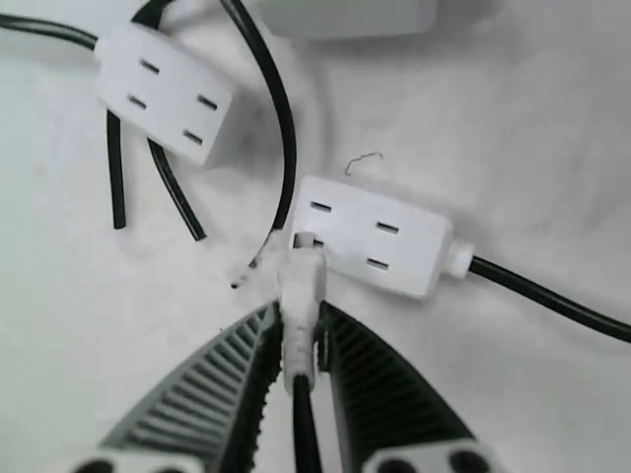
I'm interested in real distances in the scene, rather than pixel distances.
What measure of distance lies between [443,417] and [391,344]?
0.079 metres

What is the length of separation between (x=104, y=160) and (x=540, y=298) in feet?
0.555

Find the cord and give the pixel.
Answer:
(552, 299)

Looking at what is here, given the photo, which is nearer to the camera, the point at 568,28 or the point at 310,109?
the point at 568,28

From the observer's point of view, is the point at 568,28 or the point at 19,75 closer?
the point at 568,28

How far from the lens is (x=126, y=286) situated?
197 millimetres

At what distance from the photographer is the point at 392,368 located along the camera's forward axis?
0.323ft

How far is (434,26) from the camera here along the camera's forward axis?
0.130 metres

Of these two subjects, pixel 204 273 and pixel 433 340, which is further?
pixel 204 273

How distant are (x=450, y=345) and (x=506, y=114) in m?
0.078

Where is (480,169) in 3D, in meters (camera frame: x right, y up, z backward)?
(0.051, 0.021, -0.137)

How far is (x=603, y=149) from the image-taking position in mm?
125

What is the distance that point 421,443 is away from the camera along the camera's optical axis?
0.257 feet

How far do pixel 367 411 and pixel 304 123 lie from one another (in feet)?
0.320

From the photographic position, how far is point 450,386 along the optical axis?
16.0cm

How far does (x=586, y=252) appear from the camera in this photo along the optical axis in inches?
5.26

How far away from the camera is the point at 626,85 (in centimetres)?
11.9

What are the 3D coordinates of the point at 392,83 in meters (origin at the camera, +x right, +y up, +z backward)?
(0.024, 0.048, -0.139)

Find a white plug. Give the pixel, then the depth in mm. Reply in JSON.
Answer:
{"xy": [301, 281], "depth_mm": 125}
